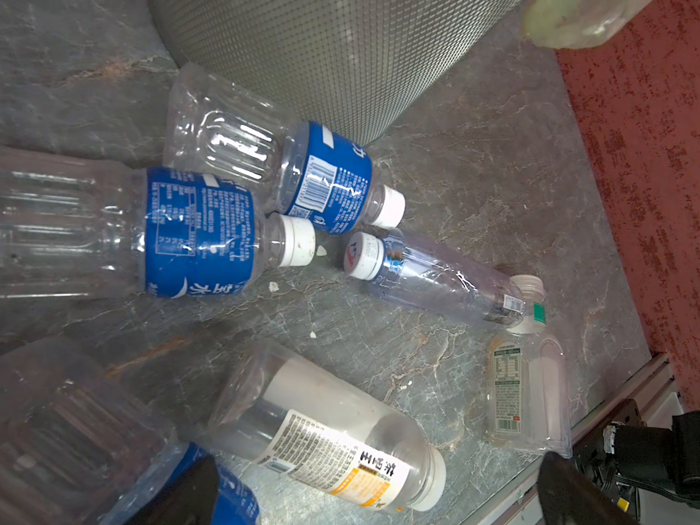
**Question:** How long is a straight line from the fingertips to the blue-labelled bottle at pixel [235, 135]?
[A] 83 mm [B] 248 mm [C] 120 mm [D] 172 mm
**Answer:** [D]

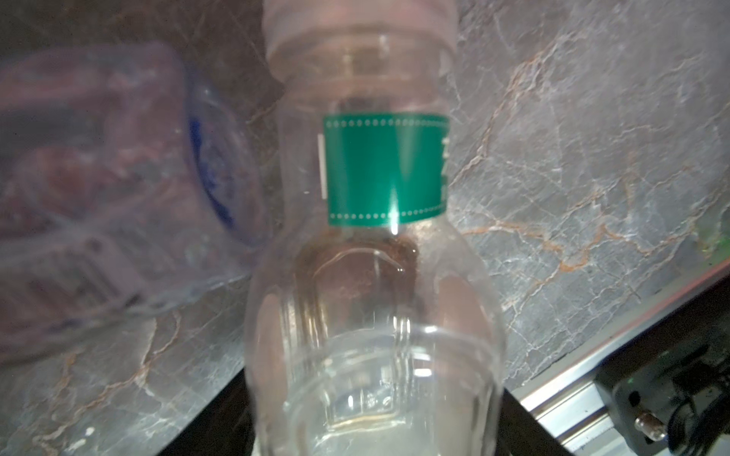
**Question:** How long is a straight line from the fingertips to the green label at pixel [381, 151]?
[A] 17 mm [B] 37 mm [C] 80 mm
**Answer:** [C]

